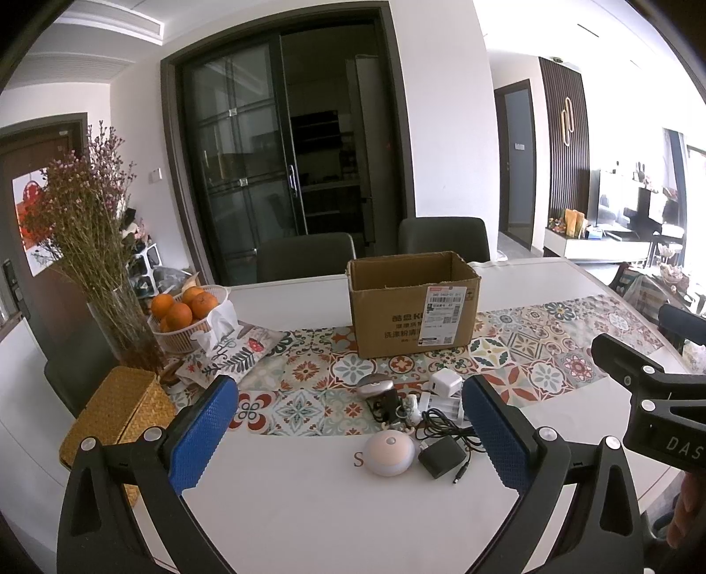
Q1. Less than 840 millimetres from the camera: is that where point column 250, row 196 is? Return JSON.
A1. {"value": false}

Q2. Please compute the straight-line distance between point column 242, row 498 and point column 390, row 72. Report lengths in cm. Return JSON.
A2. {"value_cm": 195.8}

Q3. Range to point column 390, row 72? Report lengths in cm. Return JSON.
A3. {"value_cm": 121.6}

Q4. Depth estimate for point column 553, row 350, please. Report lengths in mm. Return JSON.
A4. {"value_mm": 454}

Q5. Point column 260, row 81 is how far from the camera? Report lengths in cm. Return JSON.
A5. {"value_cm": 124.6}

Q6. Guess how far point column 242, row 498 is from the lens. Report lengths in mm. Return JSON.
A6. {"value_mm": 288}

